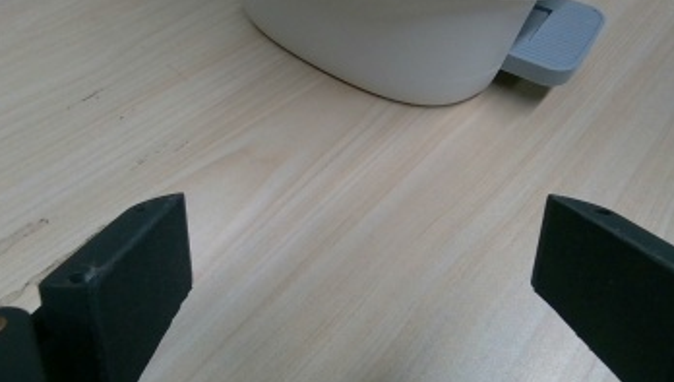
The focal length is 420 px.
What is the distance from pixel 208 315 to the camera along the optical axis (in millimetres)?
162

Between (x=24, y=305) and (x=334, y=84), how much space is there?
0.576ft

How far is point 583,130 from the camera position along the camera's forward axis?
226 mm

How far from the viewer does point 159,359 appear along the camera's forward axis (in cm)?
15.2

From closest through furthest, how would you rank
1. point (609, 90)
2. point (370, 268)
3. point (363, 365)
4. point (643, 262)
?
1. point (643, 262)
2. point (363, 365)
3. point (370, 268)
4. point (609, 90)

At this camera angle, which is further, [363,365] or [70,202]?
[70,202]

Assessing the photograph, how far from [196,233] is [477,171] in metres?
0.135

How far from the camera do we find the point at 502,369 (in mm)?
158

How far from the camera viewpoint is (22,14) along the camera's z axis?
0.258 meters

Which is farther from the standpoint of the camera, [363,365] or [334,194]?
[334,194]

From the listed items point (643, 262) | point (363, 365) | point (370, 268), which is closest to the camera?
point (643, 262)

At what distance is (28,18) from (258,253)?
0.740 ft

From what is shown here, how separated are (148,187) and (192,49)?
9.9 centimetres

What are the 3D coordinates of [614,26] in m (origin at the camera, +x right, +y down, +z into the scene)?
(0.184, -0.110, 0.281)

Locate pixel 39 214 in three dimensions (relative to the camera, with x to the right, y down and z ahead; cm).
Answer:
(-13.1, 1.0, 18.1)

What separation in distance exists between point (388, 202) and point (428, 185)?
0.074 ft

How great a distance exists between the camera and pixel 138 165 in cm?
19.8

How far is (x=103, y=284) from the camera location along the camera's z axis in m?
0.063

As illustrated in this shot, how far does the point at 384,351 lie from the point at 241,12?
0.221 metres

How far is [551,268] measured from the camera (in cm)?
9.4

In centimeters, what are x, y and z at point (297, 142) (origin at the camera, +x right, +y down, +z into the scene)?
(-2.0, -2.4, 21.0)

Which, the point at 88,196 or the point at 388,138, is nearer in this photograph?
the point at 88,196

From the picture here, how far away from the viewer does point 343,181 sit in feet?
0.653
